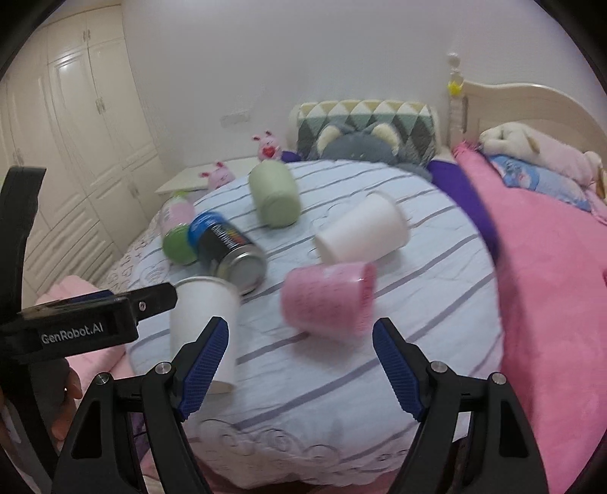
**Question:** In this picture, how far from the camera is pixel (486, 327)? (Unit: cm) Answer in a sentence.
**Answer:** In this image, the depth of pixel (486, 327) is roughly 17.0 cm.

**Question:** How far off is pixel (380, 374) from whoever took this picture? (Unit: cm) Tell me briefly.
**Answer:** The picture puts pixel (380, 374) at a depth of 16.2 cm.

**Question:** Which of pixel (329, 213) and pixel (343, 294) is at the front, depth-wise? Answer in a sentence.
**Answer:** Of pixel (329, 213) and pixel (343, 294), nearest the camera position is pixel (343, 294).

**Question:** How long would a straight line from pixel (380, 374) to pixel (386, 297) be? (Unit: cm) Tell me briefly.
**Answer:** As the crow flies, pixel (380, 374) to pixel (386, 297) is 8.0 cm.

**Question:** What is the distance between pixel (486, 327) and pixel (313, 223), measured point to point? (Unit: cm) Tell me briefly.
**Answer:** The 3D distance between pixel (486, 327) and pixel (313, 223) comes to 26.0 cm.

